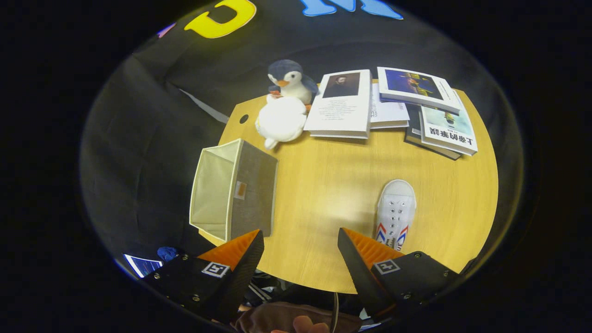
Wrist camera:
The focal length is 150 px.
(1) From the camera, how far is the grey fabric storage box @ 233,189?
A: 17cm
B: 30cm
Solution: B
(2) How far away from the viewer does pixel 311,245 sit?
A: 8cm
B: 36cm
C: 17cm
D: 75cm
Solution: B
(3) Depth reading at the round wooden table @ 333,185?
A: 39cm
B: 68cm
C: 120cm
Solution: A
(4) Depth of the plush penguin @ 286,101 from the viewer?
A: 19cm
B: 40cm
Solution: B
(5) How far is pixel 271,143 from where the picture was taken?
A: 9cm
B: 4cm
C: 21cm
D: 46cm
Solution: D
(6) please estimate depth for pixel 232,153
A: 43cm
B: 73cm
C: 125cm
Solution: A
